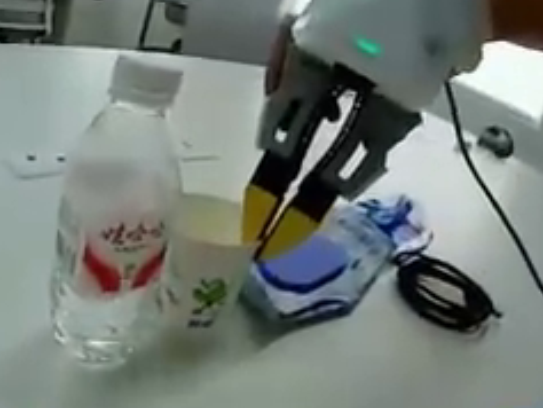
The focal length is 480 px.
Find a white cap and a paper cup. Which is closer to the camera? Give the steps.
White cap: pixel (150, 83), depth: about 20.3 cm
Paper cup: pixel (209, 255), depth: about 28.0 cm
Depths: 20.3 < 28.0
Closer: white cap
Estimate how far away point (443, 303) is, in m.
0.435
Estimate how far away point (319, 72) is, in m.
0.257
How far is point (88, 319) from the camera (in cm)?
24.5
